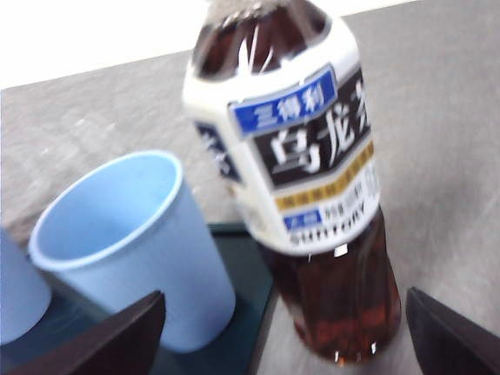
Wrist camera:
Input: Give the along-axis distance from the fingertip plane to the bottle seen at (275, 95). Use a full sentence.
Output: Projected onto the approach axis, the distance from the fingertips to the bottle seen at (275, 95) comes to 14 mm.
